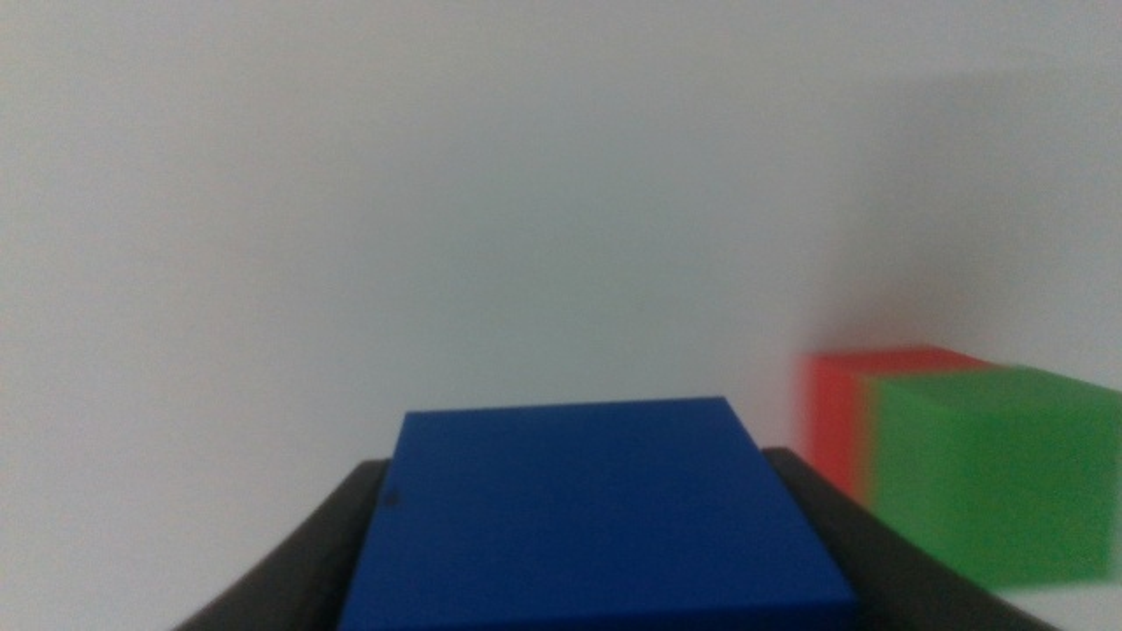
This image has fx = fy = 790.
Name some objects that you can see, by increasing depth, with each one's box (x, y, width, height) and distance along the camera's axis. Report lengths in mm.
green cube: [871, 368, 251, 221], 205 mm
red cube: [803, 345, 186, 158], 266 mm

